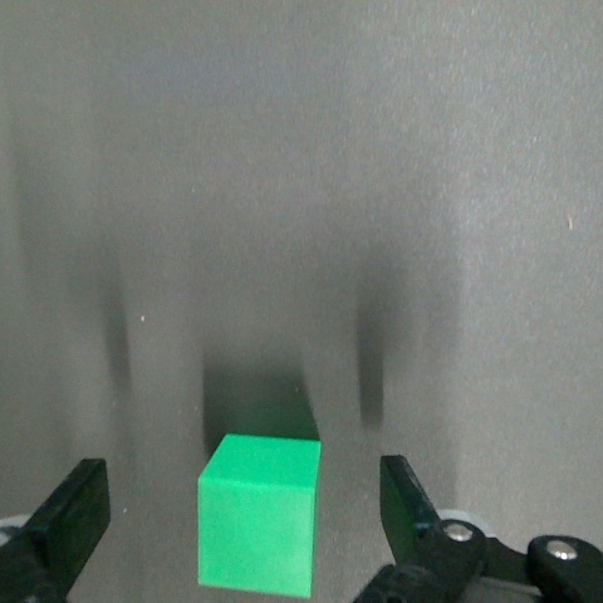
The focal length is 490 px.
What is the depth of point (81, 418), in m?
0.185
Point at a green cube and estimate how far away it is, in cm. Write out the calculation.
Pixel: (256, 484)
Edge pixels: (199, 511), (314, 519)
Size in pixels = sqrt((314 - 199)^2 + (519 - 511)^2) = 115 px
Real size: about 3.4 cm
Distance from the camera = focal length * real size / size in pixels = 490 * 3.4 / 115 = 14.5 cm
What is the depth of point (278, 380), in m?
0.171
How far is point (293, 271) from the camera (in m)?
0.165
